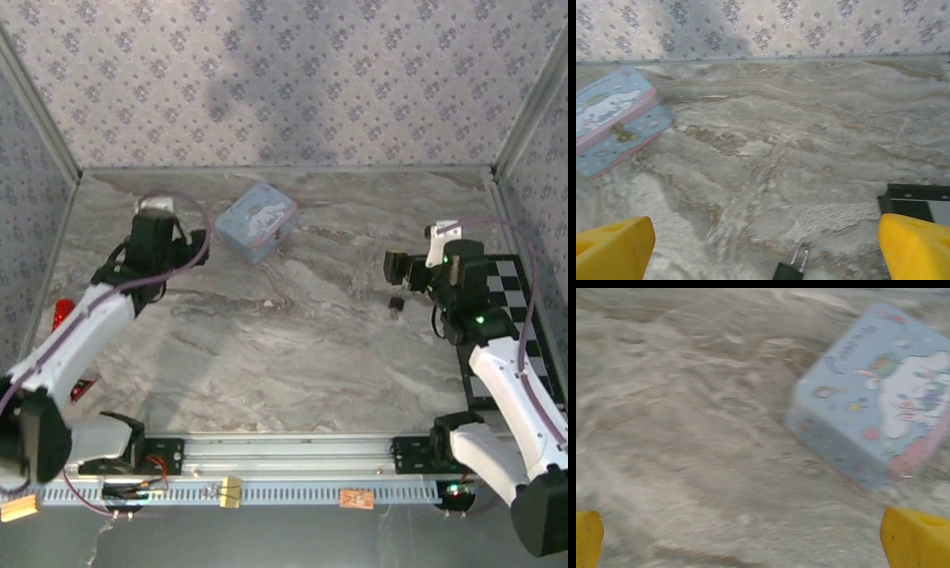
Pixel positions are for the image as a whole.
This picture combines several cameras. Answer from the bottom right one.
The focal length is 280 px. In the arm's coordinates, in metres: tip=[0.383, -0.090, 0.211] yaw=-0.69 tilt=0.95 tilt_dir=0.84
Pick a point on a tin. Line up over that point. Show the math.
Tin: pixel (882, 392)
Going straight down, the gripper lands at: (728, 555)
Gap right in the picture ≈ 0.142 m
Gap up in the picture ≈ 0.136 m
Picture right, in the arm's axes = (cos(yaw), sin(yaw)) = (cos(-0.69), sin(-0.69)) = (0.771, -0.637)
Picture up, in the arm's axes = (-sin(yaw), cos(yaw)) = (0.637, 0.771)
Move = gap right × picture right + gap up × picture up = 0.142 × (0.771, -0.637) + 0.136 × (0.637, 0.771) = (0.196, 0.014) m
New position = tip + move = (0.383, -0.090) + (0.196, 0.014) = (0.579, -0.076) m
Distance to move = √(0.196² + 0.014²) = 0.196 m
Lined up before moving (within 0.02 m)? 0.196 ≥ 0.02, so no
